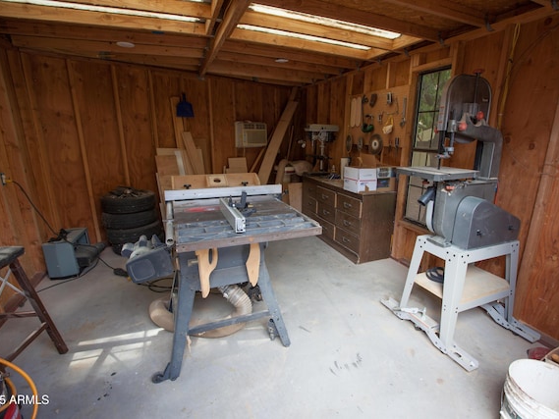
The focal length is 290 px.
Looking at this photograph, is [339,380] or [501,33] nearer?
[339,380]

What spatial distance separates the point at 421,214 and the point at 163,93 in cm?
372

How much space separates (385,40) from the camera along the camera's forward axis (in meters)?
2.72

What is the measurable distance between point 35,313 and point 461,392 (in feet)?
8.53

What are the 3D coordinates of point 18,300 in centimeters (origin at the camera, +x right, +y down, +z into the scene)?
(-219, 77, 251)

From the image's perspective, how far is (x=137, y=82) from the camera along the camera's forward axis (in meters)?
3.87

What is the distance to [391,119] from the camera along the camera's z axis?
10.2 ft

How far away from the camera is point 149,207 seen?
361 centimetres

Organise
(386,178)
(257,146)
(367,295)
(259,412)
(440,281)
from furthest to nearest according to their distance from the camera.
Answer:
1. (257,146)
2. (386,178)
3. (367,295)
4. (440,281)
5. (259,412)

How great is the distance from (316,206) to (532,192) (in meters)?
2.44

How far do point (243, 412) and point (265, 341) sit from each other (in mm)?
539

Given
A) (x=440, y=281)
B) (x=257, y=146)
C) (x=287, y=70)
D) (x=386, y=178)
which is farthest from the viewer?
(x=257, y=146)

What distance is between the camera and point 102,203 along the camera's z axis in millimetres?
3496

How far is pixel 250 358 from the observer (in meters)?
1.89

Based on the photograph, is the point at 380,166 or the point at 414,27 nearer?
the point at 414,27

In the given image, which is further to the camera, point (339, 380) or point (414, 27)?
point (414, 27)

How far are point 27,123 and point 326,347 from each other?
12.3ft

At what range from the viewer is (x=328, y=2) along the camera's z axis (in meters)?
1.99

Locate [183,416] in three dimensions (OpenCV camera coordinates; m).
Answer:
(-0.50, 1.08, 1.51)

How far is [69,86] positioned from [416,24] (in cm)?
377

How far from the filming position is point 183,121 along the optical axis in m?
4.26

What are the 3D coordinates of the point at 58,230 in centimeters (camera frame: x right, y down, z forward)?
(-259, 24, 349)

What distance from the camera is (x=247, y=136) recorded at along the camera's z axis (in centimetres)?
464
